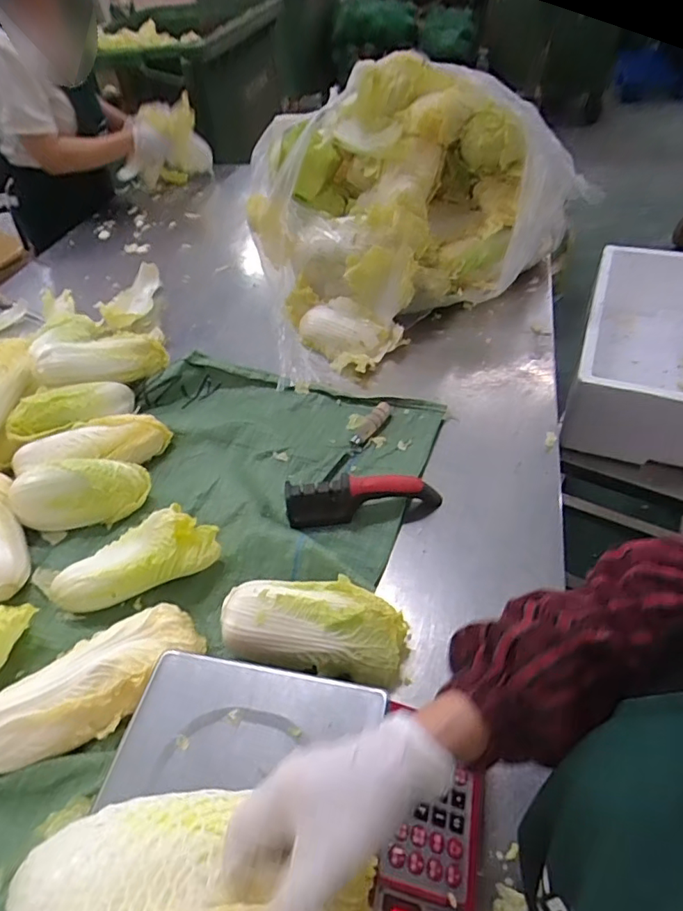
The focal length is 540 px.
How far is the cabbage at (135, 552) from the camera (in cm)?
65.3
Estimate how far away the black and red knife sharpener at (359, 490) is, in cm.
71.9
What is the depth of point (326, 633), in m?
0.551
